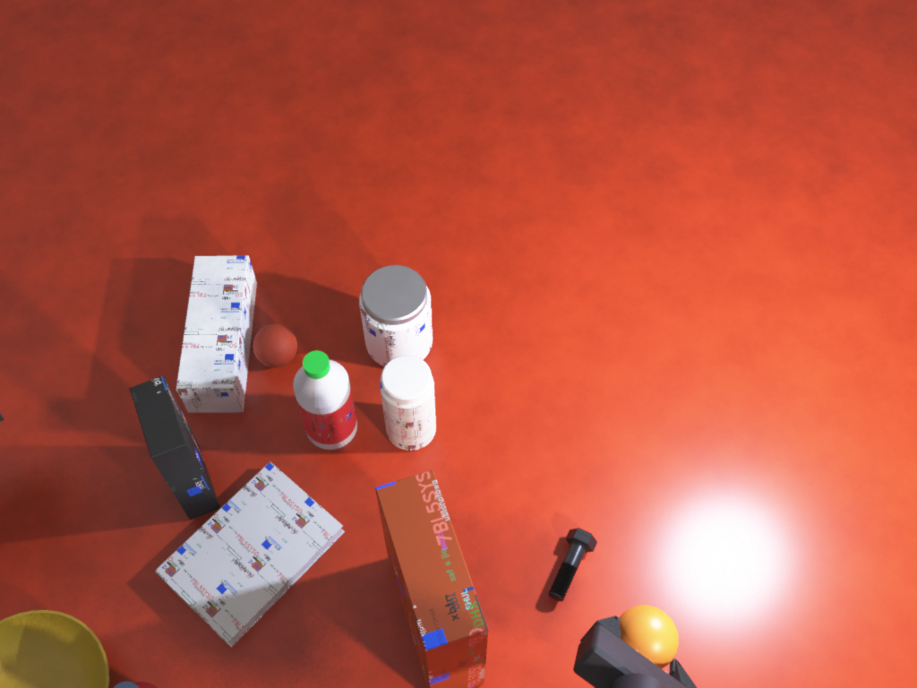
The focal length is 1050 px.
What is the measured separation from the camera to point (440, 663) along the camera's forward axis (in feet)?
3.395

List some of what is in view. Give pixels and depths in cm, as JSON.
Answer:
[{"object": "box", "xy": [218, 335], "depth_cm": 133.1}]

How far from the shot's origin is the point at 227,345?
132.4cm

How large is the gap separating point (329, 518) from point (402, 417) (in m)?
0.152

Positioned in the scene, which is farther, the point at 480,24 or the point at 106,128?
the point at 480,24

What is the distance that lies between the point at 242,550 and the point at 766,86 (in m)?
1.050

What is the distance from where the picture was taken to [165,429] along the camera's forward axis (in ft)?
3.717

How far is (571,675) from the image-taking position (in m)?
1.184

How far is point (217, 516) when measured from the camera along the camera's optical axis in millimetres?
1258

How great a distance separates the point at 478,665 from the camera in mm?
1095

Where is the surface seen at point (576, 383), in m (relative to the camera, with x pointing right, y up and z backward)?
(0.153, -0.052, -1.371)

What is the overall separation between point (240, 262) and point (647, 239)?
0.564 metres

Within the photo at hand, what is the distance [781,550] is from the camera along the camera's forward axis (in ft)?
4.124

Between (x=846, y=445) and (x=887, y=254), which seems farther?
(x=887, y=254)

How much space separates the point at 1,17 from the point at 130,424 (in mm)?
802

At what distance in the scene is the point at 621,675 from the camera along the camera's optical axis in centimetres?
96.2

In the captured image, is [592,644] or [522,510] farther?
[522,510]

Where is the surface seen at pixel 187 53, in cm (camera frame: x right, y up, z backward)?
(-43.0, 46.1, -167.1)
